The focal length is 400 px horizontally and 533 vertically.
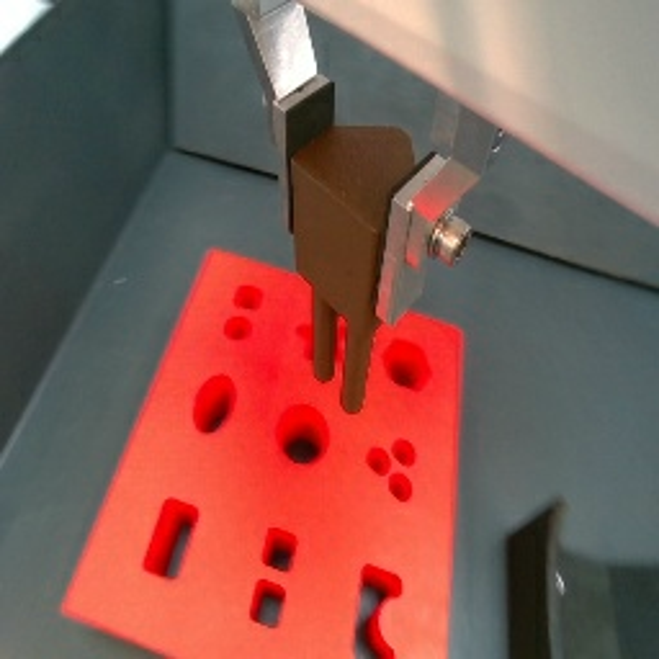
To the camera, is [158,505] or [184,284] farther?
[184,284]

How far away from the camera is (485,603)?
0.30 metres

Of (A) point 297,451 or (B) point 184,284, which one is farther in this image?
(B) point 184,284

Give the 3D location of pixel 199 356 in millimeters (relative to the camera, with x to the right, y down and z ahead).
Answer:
(-96, 14, 316)

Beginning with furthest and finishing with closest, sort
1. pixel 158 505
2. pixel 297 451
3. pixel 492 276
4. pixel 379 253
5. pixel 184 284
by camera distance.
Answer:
pixel 492 276, pixel 184 284, pixel 297 451, pixel 158 505, pixel 379 253

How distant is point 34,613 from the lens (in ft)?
0.91

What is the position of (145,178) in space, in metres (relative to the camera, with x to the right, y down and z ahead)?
(-0.201, -0.131, 0.457)

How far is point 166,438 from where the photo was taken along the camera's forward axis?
0.29 m

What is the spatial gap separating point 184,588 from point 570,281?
44.1 cm

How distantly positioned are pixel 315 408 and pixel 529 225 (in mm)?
306

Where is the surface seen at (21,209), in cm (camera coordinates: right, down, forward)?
(-24.1, -7.4, 32.0)

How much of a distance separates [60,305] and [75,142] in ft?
0.37

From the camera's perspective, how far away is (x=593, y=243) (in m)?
0.44

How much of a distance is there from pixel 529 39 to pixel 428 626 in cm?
25.4

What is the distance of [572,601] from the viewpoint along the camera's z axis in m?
0.30

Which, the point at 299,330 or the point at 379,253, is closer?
the point at 379,253

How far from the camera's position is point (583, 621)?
0.965 feet

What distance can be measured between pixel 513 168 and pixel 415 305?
0.16m

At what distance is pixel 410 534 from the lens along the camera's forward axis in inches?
10.64

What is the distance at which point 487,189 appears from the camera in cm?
44.5

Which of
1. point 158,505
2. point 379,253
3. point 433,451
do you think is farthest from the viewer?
point 433,451

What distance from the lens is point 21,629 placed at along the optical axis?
27.3 cm

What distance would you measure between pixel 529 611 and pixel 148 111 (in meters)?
0.50
